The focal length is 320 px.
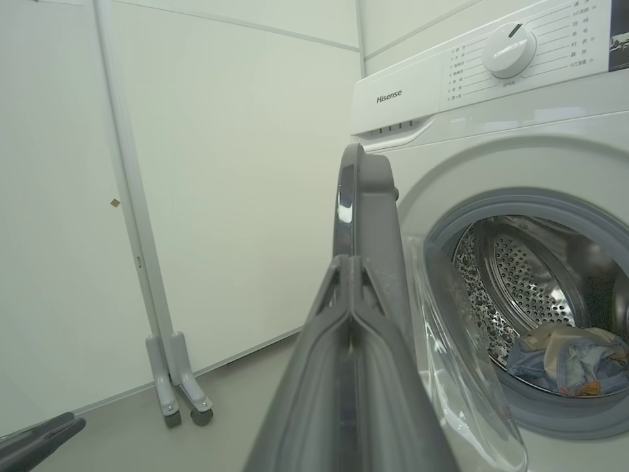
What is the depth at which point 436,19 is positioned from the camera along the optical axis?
0.973m

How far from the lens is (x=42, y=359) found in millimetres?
883

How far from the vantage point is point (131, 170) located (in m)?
0.920

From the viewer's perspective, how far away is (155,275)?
0.973 meters

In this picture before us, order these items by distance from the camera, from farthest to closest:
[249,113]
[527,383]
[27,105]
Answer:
[249,113] → [27,105] → [527,383]

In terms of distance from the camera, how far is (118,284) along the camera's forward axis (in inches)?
37.19

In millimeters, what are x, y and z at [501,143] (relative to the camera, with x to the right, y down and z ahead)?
(188, -93, 312)

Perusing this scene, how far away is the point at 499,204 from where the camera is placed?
33.9cm

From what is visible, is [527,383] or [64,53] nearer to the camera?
[527,383]

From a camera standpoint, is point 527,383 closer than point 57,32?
Yes

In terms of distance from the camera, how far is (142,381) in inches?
39.33

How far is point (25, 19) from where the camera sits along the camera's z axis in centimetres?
78.5

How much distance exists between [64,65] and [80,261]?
1.660 ft

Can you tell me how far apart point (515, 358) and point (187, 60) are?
3.550 ft

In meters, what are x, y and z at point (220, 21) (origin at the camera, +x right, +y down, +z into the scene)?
(-0.285, -0.650, 0.981)

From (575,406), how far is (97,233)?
1.071 meters

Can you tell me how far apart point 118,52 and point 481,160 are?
98.2cm

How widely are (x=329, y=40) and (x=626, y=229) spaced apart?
3.741ft

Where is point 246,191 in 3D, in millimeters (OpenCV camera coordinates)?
(-222, -146, 1063)

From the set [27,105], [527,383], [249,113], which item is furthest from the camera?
[249,113]

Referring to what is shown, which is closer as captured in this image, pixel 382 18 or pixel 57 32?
pixel 57 32

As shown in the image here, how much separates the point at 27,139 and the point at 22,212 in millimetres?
181

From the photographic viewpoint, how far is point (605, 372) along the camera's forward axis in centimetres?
35.6
